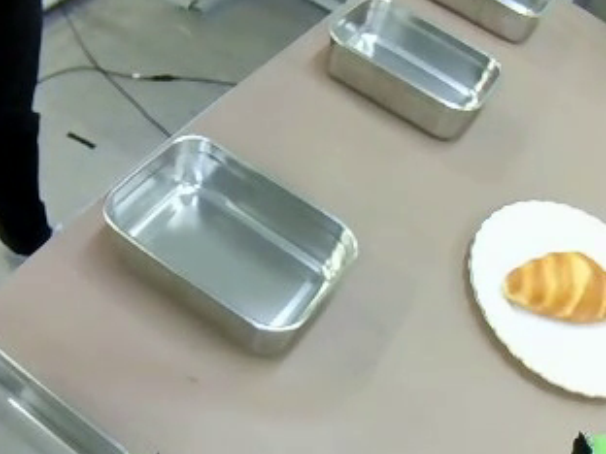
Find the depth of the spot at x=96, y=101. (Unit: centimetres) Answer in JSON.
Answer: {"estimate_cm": 193.6}
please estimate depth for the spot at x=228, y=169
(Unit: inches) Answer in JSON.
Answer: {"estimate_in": 23.4}
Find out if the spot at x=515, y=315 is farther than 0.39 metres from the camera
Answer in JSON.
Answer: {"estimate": true}
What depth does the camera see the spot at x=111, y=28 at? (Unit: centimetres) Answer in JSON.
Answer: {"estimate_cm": 214.0}
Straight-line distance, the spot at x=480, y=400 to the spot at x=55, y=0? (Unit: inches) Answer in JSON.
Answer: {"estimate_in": 81.8}
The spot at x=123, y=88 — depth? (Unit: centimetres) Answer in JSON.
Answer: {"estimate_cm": 198.8}
